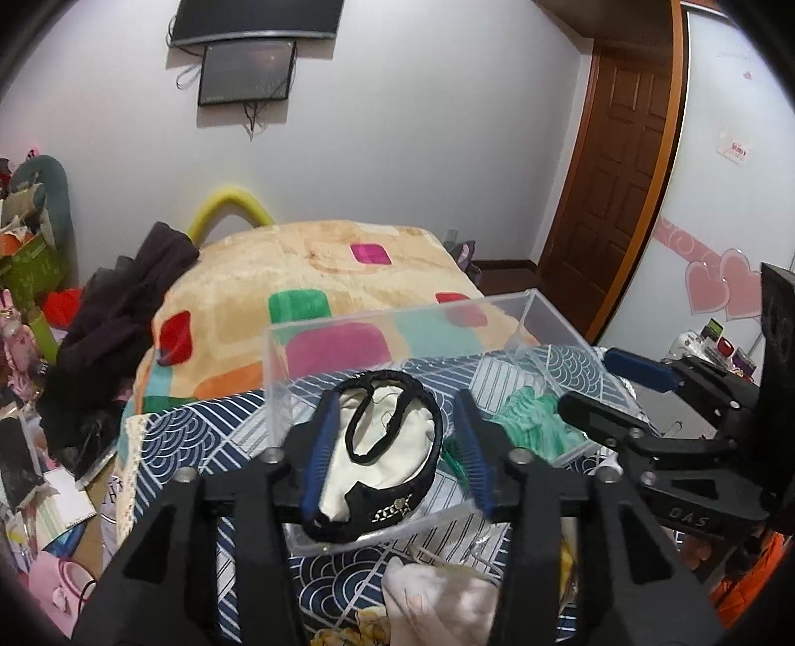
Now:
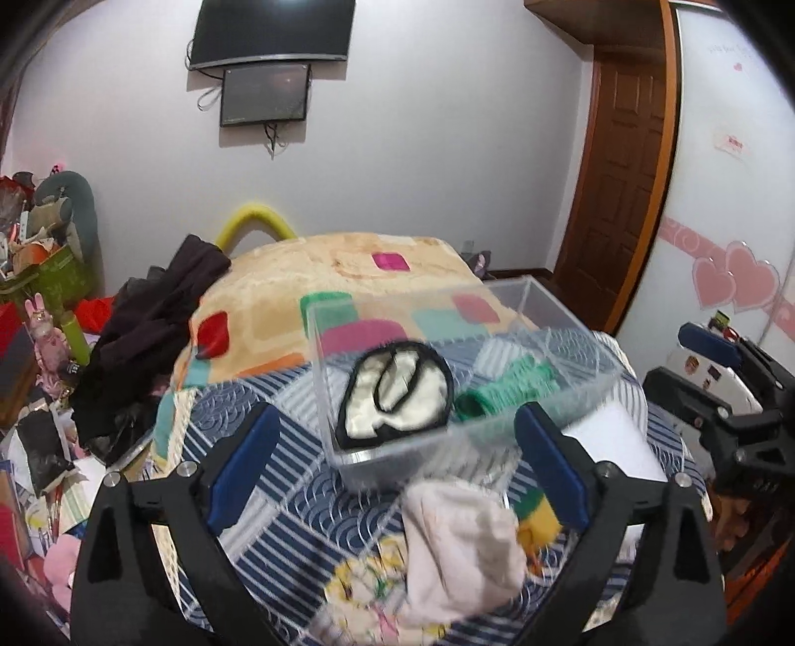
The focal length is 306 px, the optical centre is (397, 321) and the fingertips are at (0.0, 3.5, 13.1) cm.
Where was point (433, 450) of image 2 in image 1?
[415, 523]
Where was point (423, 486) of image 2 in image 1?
[406, 572]
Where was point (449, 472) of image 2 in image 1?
[436, 532]
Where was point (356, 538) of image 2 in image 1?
[331, 602]
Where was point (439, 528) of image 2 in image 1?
[426, 617]
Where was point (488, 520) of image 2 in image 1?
[472, 602]
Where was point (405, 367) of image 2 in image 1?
[384, 406]
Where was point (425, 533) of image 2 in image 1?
[409, 618]
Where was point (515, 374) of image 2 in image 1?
[513, 409]
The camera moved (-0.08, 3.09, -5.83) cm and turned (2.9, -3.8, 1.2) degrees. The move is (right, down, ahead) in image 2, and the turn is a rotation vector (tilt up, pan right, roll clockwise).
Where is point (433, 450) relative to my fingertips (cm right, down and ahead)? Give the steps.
Match in image 1: (415, 523)
Lens distortion: too large to triangulate
Estimated depth ~ 18.5 cm
Right of the camera ~ 2.3 cm
Down from the camera ~ 8.4 cm
Offset = (right, down, depth) - fingertips = (2.3, 8.4, 18.5) - (0.0, 3.5, 13.1) = (2.3, 4.9, 5.4) cm
Would the fingertips close on that exact spot? no
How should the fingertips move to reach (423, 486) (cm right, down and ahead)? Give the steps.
Match in image 1: (406, 572)
Lens distortion: too large to triangulate
Estimated depth ~ 16.6 cm
Right of the camera ~ 1.6 cm
Down from the camera ~ 10.1 cm
Offset = (right, down, depth) - fingertips = (1.6, 10.1, 16.6) - (0.0, 3.5, 13.1) = (1.6, 6.6, 3.5) cm
Would the fingertips close on that exact spot? no
